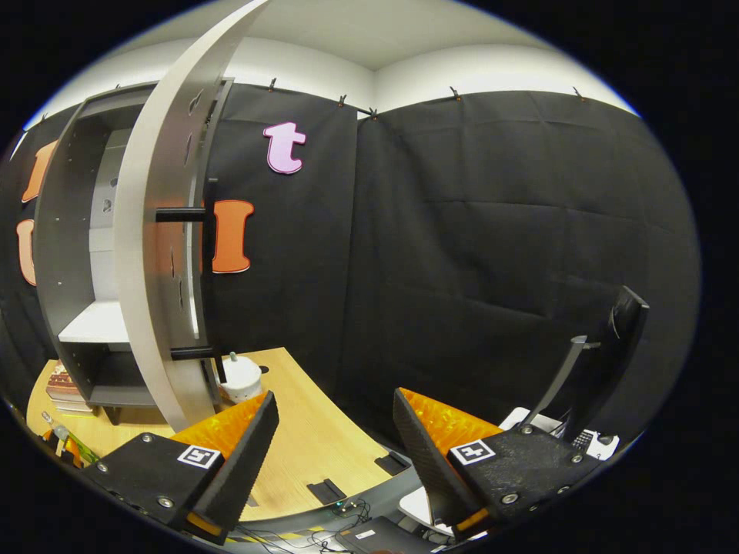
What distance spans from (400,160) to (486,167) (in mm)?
426

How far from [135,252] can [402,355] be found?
1.07 metres

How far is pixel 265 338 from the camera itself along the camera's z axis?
1024 millimetres

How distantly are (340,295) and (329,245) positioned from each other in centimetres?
29.7

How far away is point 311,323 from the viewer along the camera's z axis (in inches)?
46.25

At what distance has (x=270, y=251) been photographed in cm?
97.5

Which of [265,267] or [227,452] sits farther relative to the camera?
[265,267]

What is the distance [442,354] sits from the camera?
0.90m

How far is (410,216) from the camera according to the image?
1009mm

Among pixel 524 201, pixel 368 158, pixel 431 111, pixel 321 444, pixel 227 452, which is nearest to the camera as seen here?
pixel 227 452

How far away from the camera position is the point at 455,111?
80.6cm

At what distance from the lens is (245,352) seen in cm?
96.6

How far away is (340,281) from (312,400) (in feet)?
2.31

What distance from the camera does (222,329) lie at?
2.893 ft

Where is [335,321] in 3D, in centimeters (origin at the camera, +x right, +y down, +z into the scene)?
(-17.7, 26.5, 127.2)

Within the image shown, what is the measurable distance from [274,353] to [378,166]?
3.661 ft

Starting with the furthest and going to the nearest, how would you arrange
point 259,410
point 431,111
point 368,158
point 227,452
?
point 368,158 → point 431,111 → point 259,410 → point 227,452

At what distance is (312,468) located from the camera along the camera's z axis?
41.1 centimetres

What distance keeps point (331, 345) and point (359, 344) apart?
0.564ft

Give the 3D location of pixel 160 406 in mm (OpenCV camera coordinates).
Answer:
(-124, 92, 89)

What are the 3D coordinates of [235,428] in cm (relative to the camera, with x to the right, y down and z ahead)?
(-6.2, 8.5, 8.6)

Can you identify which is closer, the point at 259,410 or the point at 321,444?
the point at 259,410

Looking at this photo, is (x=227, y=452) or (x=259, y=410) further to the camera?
(x=259, y=410)
